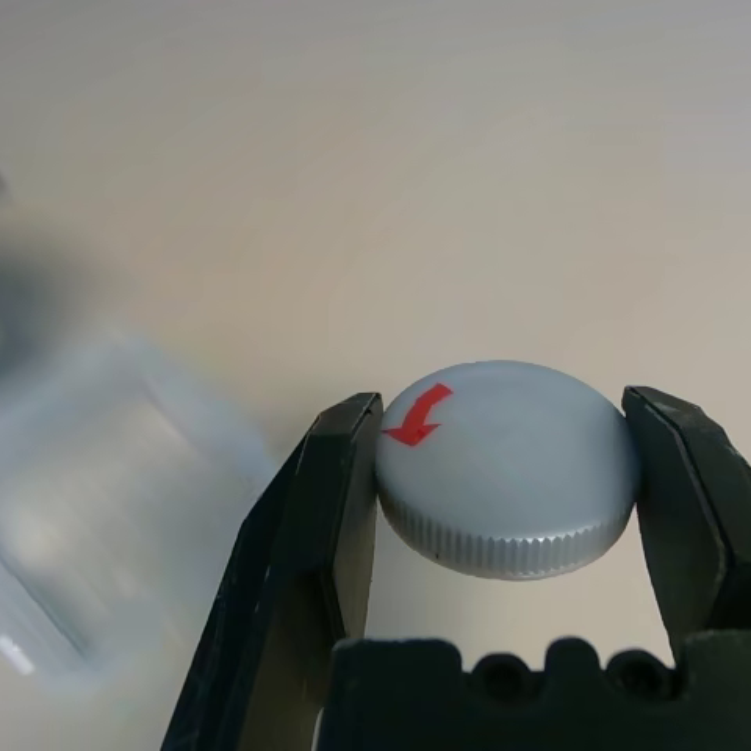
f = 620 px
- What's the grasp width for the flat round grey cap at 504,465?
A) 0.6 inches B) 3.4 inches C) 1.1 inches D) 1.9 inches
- D
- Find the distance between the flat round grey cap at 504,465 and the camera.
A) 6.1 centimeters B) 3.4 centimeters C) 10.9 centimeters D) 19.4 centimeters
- C
